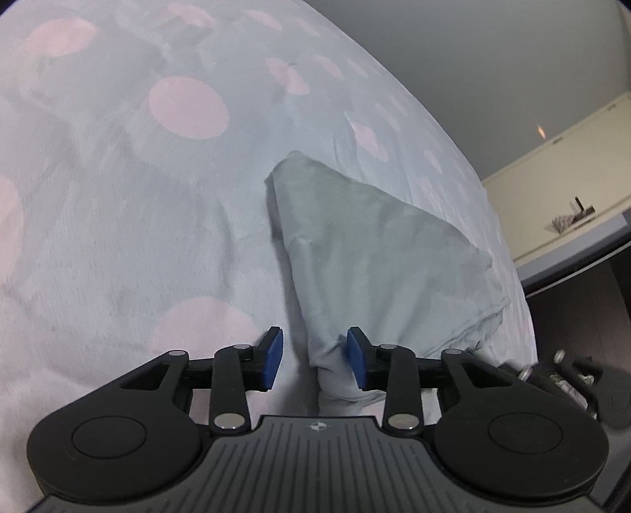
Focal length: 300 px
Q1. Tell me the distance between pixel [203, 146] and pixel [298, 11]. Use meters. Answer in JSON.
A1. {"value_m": 0.649}

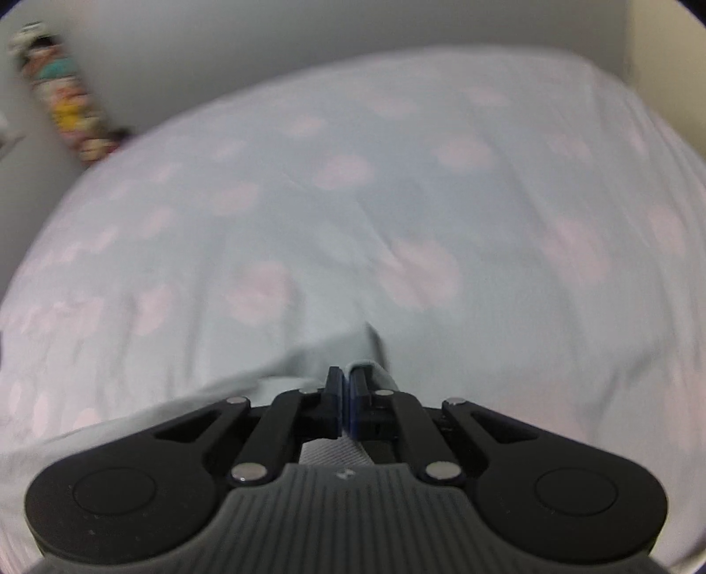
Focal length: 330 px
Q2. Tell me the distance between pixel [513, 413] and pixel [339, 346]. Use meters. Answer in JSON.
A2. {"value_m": 0.140}

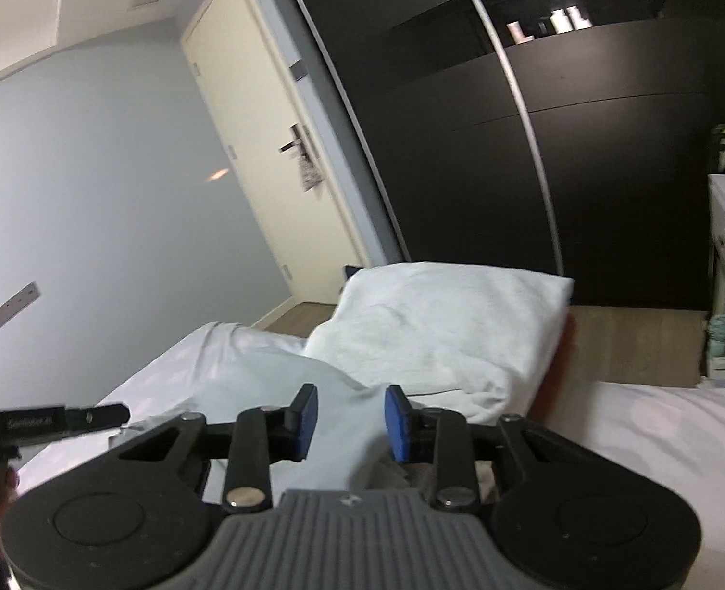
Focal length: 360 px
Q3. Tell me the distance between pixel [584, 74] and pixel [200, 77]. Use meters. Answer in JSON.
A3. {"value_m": 2.319}

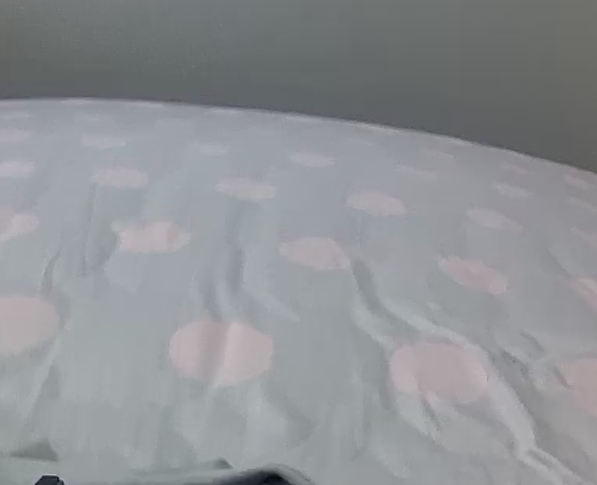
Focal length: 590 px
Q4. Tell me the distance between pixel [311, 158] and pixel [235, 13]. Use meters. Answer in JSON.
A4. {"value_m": 1.184}

